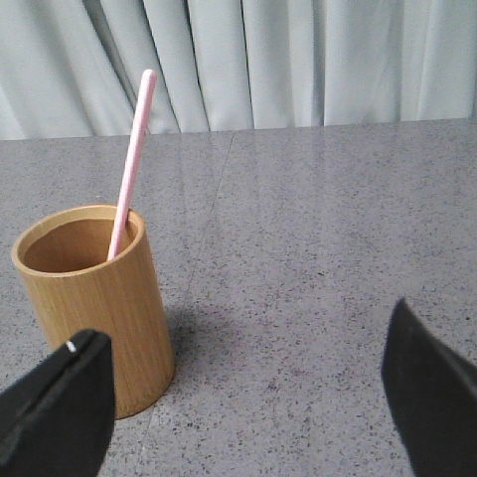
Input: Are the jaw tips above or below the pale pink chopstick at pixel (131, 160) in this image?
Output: In the image, the jaw tips are below the pale pink chopstick at pixel (131, 160).
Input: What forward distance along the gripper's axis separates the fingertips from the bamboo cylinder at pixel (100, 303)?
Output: About 0.158 meters, forward only.
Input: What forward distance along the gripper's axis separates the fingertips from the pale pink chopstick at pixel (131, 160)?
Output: About 0.221 meters, forward only.
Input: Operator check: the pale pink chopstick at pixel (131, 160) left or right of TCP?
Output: I'd say left.
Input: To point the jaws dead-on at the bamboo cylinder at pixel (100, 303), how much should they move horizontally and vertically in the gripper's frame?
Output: It's 0.084 meters to the left and 0.074 meters down in the gripper's frame.
